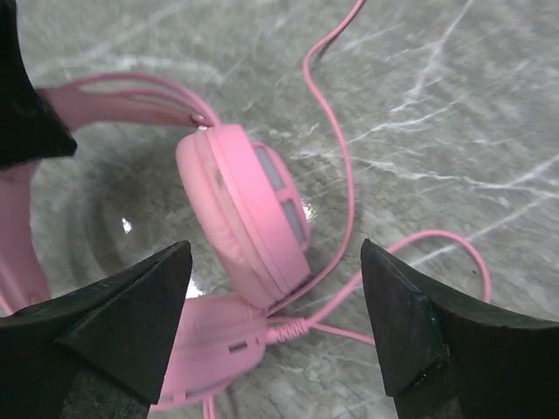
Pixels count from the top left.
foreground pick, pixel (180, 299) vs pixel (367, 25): pixel (180, 299)
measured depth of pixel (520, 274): 0.245 m
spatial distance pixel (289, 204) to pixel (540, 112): 0.228 m
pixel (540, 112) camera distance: 0.267 m
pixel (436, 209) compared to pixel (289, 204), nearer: pixel (289, 204)
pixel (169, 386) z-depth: 0.154 m
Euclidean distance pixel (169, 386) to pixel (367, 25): 0.302 m
